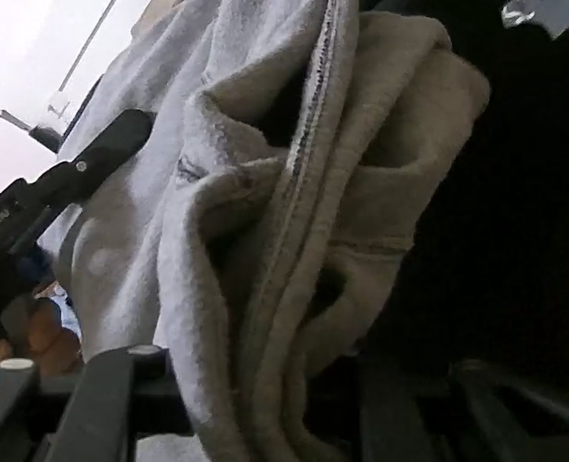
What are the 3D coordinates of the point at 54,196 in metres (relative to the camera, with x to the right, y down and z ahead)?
(-0.102, -0.014, 0.245)

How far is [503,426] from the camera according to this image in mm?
72

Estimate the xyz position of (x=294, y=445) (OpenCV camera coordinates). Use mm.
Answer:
(2, 34, 88)

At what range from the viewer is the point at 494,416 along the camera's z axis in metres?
0.074

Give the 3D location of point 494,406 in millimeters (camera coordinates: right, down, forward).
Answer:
(30, 25, 77)

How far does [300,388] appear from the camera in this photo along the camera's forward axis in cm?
8.9

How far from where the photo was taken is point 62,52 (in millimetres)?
2044

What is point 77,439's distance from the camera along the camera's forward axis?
0.220 feet

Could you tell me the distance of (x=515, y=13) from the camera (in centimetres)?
52.0

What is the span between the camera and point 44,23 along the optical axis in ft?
6.400

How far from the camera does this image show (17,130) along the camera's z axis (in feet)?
7.924

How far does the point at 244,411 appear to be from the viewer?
0.085 meters
